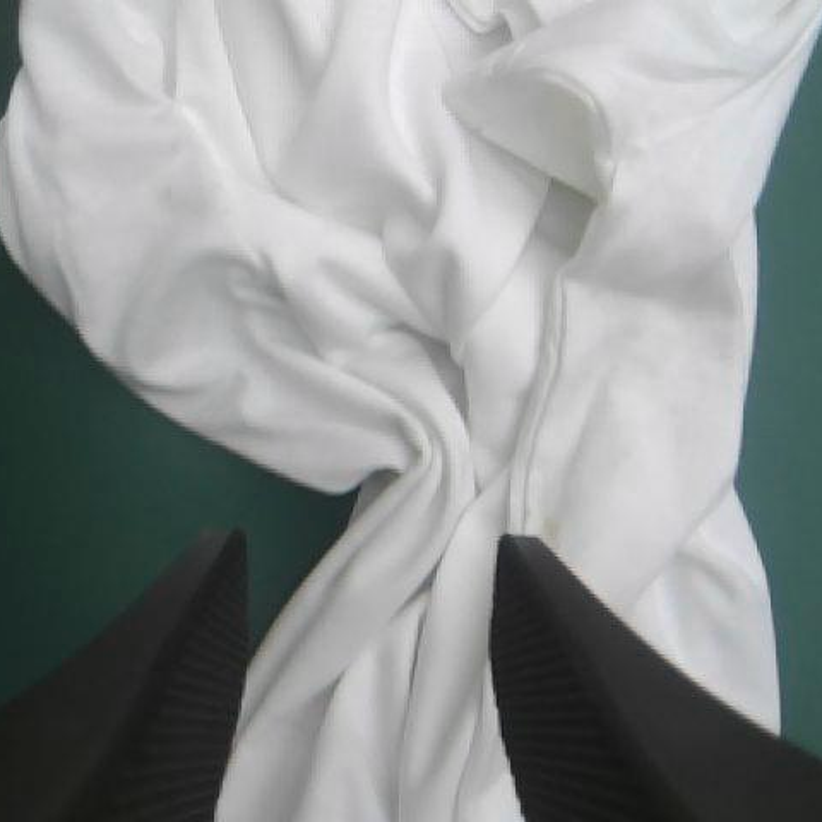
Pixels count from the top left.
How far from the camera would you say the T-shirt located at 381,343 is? 24 cm
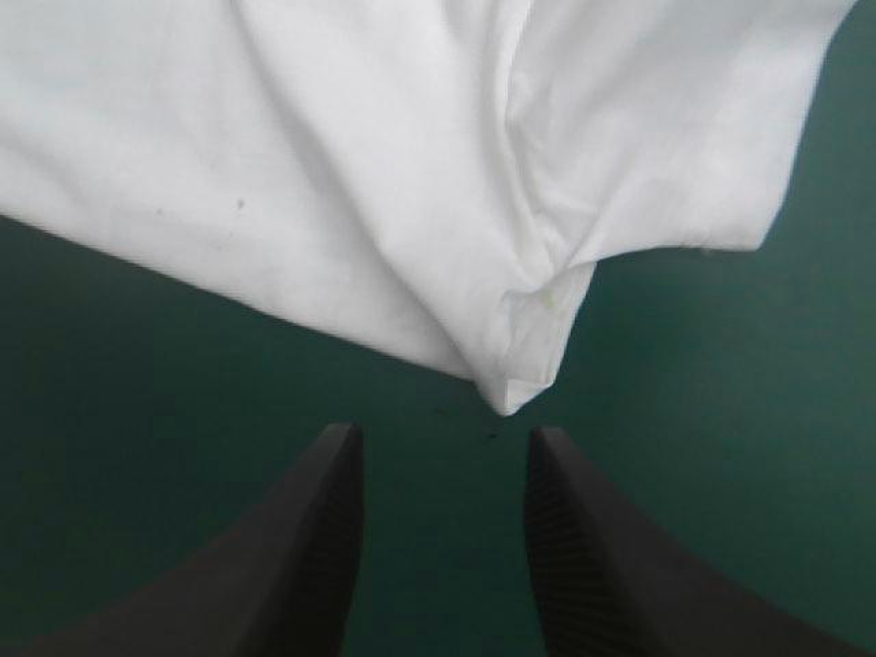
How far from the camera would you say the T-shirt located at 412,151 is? 20 cm
